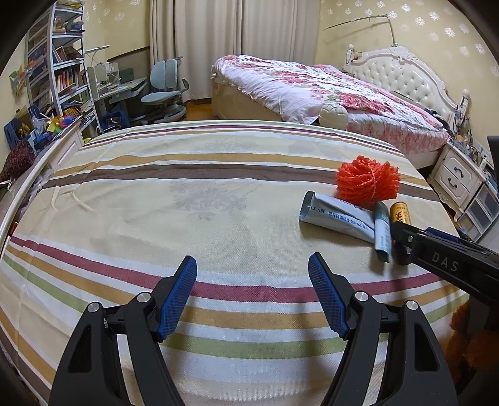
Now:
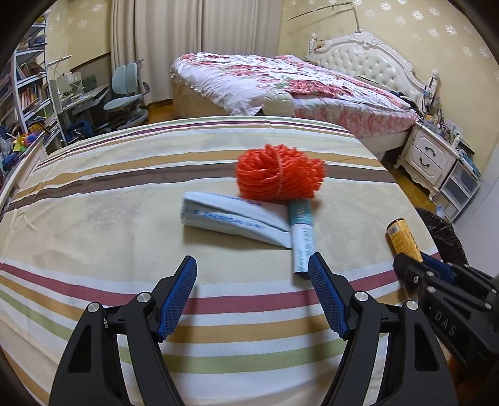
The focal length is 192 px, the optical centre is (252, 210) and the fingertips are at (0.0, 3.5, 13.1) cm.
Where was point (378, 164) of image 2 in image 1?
[425, 184]
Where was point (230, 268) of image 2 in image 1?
[343, 261]
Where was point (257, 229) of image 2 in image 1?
[363, 229]
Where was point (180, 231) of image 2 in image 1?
[297, 227]
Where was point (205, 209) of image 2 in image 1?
[329, 209]
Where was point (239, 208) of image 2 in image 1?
[351, 210]
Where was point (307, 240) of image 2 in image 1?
[387, 240]
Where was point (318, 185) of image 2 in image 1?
[396, 193]
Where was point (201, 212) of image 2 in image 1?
[326, 211]
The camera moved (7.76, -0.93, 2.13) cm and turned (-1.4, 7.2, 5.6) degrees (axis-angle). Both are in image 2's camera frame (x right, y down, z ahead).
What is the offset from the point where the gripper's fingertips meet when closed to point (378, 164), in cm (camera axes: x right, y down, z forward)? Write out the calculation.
Match in image 1: (425, 184)
Lens distortion: too large to triangulate
Depth ≈ 25.6 cm
Right of the camera ≈ 20.5 cm
Down from the camera ≈ -7.4 cm
From the fingertips = (right, down, depth) − fingertips = (20.5, -7.4, 25.6) − (0.0, 3.5, 13.1) = (20.5, -10.9, 12.5) cm
Between the fingers? no
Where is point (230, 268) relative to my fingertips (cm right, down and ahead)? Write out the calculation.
Match in image 1: (343, 261)
Lens distortion: too large to triangulate
Depth ≈ 13.2 cm
Right of the camera = (x − centre x) × depth / focal length = (230 − 252) × 13.2 / 192 = -1.5 cm
Down from the camera = (y − centre y) × depth / focal length = (268 − 210) × 13.2 / 192 = 4.0 cm
From the fingertips = (right, down, depth) − fingertips = (-1.5, 4.0, 13.2) − (0.0, 3.5, 13.1) = (-1.5, 0.5, 0.1) cm
Between the fingers? yes
